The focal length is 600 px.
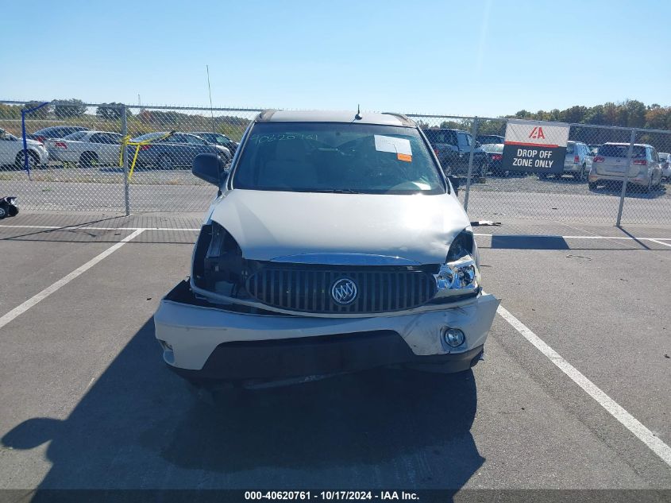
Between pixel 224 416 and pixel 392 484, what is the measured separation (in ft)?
3.99

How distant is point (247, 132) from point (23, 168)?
1531cm

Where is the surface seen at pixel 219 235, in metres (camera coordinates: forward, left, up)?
(3.96, 0.77, 0.10)

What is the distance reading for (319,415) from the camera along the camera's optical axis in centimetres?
386

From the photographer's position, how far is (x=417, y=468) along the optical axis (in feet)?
10.8

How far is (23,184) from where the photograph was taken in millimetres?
15680

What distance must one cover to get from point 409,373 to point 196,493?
181cm

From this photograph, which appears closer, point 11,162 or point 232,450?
point 232,450

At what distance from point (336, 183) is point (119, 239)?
5.22 metres

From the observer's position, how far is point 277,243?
11.8 ft

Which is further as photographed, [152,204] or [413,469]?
[152,204]

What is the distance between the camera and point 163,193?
50.6 ft

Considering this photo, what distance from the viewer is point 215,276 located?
12.4ft

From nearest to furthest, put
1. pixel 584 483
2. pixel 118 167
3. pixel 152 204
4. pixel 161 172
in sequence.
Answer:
pixel 584 483 < pixel 152 204 < pixel 118 167 < pixel 161 172

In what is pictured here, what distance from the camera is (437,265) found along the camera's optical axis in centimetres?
368

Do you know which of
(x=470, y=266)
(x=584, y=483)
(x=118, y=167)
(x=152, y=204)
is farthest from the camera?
(x=118, y=167)

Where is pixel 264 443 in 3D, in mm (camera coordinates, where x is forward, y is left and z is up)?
(3512, 419, -1126)

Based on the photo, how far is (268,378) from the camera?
342 cm

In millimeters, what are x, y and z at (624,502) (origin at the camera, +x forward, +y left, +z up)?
(3057, -1475, -1280)

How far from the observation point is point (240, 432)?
3.63 meters

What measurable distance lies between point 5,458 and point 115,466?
0.61m

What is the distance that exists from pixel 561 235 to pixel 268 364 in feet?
28.1

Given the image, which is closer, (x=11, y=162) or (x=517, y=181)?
(x=11, y=162)
